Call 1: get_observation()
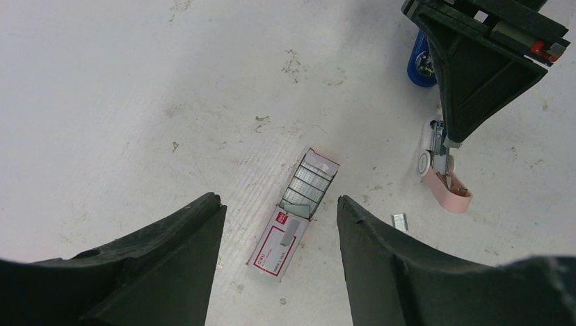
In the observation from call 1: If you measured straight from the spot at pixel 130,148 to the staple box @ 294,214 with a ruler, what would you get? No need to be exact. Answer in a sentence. I get 19 centimeters.
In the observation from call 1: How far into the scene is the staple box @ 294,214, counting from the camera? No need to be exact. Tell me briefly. Approximately 29 centimeters.
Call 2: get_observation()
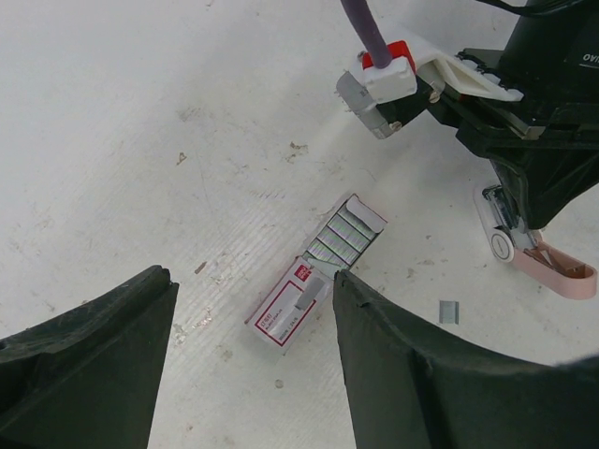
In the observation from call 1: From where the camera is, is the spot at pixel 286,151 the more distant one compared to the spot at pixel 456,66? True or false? true
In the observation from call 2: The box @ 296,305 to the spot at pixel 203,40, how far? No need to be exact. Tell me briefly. Just about 24 centimeters.
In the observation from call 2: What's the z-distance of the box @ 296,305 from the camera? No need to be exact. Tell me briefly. Somewhere near 30 centimeters.
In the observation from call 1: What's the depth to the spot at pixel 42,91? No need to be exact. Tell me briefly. Approximately 33 centimeters.
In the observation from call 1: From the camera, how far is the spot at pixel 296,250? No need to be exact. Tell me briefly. Looks like 31 centimeters.
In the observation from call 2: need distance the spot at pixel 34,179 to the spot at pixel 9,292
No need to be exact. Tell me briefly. Approximately 10 centimeters.
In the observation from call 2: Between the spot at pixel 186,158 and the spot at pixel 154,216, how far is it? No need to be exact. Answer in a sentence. They're about 5 centimeters apart.
